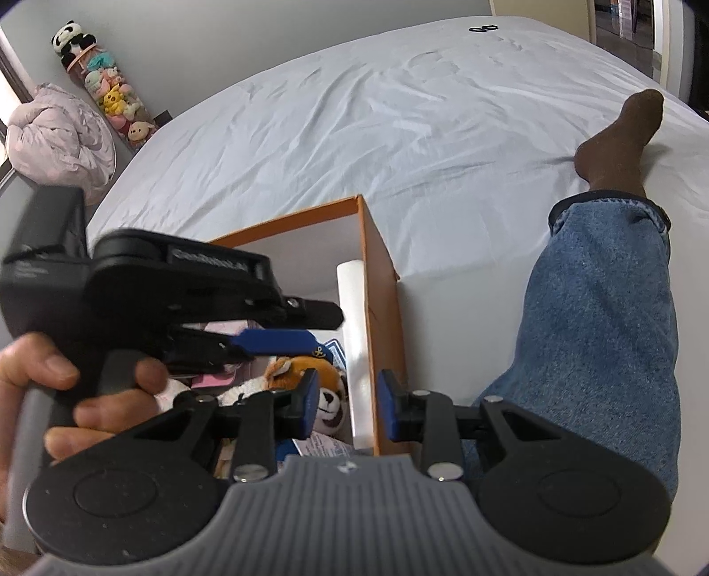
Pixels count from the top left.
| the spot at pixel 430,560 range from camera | 0.035 m |
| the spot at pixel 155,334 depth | 0.143 m |
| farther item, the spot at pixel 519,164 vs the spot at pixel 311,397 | The spot at pixel 519,164 |
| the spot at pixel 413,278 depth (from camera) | 0.344 m |
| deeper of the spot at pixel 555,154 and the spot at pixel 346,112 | The spot at pixel 346,112 |
